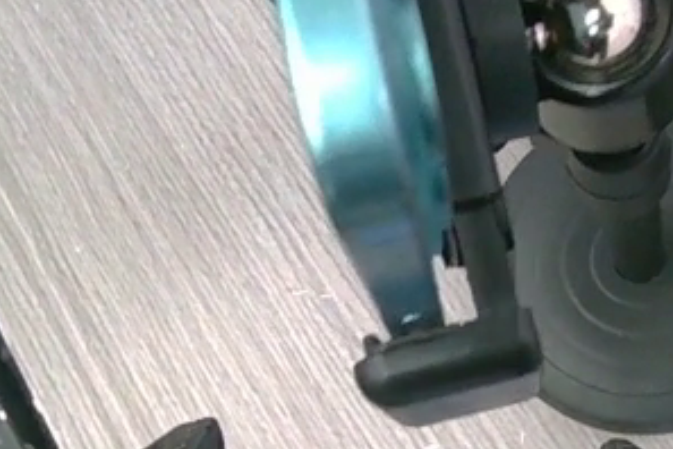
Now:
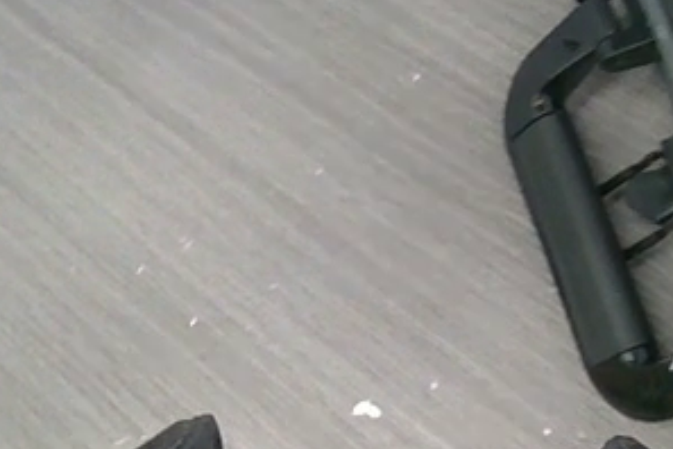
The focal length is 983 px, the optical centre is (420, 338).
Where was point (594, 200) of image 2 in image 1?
out of view
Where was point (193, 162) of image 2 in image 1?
hidden
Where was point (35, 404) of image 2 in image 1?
[215, 226]
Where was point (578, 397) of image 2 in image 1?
out of view
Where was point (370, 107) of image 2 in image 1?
hidden
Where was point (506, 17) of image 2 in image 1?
out of view
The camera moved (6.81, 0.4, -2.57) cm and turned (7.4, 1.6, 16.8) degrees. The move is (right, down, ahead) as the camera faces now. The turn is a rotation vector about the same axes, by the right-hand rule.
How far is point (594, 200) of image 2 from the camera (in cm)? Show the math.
In image 1: out of view, so can't triangulate
Estimated depth ≈ 33.4 cm
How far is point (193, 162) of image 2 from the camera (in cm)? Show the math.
In image 1: hidden, so can't triangulate
Estimated depth ≈ 41.0 cm
